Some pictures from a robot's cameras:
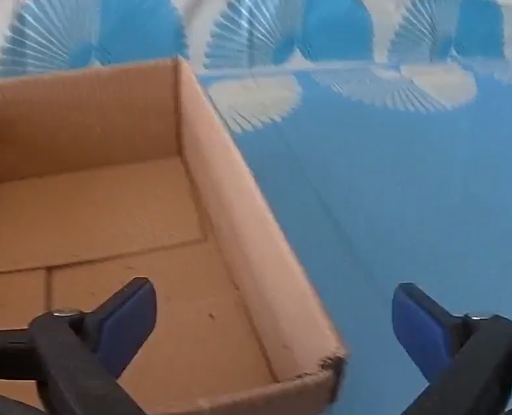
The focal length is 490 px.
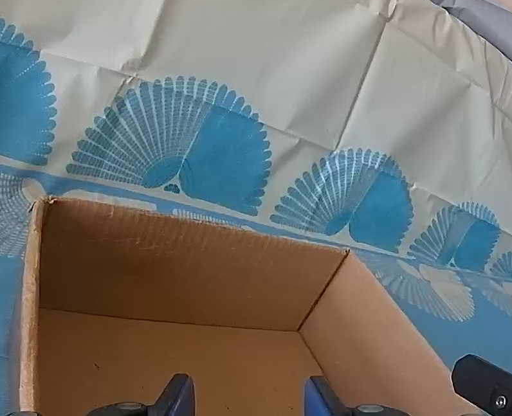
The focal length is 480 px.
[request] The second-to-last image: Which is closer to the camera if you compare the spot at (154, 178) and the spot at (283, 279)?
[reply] spot at (283, 279)
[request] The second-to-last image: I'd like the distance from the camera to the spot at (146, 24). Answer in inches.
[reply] 25.1
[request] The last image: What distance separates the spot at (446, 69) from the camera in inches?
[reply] 29.2
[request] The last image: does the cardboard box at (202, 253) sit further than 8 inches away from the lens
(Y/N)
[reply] Y
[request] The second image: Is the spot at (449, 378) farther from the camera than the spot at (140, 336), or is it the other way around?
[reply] spot at (140, 336)
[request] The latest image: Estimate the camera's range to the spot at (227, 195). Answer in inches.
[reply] 25.7
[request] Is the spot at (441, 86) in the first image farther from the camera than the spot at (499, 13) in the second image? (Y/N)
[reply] N
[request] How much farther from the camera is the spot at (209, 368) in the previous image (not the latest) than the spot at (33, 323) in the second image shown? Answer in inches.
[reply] 3.3
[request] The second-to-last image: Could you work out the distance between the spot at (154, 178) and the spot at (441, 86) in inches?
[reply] 18.6
